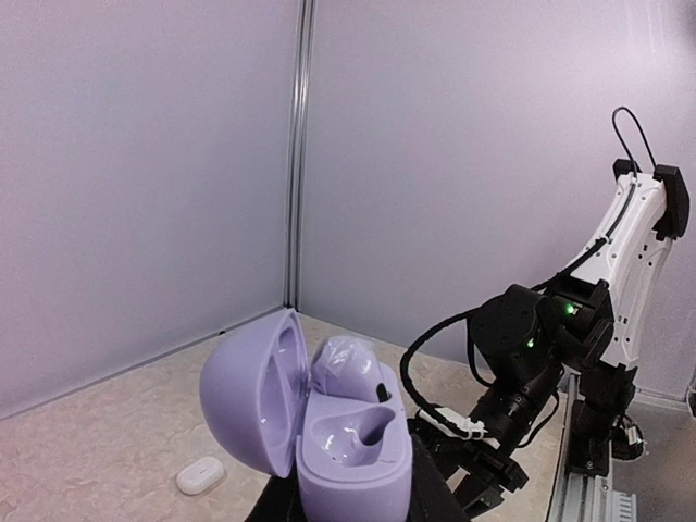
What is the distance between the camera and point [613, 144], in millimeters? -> Estimated at 577 mm.
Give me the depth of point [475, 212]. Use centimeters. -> Maybe 75.9 cm.
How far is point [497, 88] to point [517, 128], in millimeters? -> The distance is about 92 mm.
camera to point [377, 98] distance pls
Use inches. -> Approximately 32.4 in.
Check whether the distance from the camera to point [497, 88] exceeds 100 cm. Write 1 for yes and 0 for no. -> 0
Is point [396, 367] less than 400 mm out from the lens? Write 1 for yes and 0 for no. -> 0
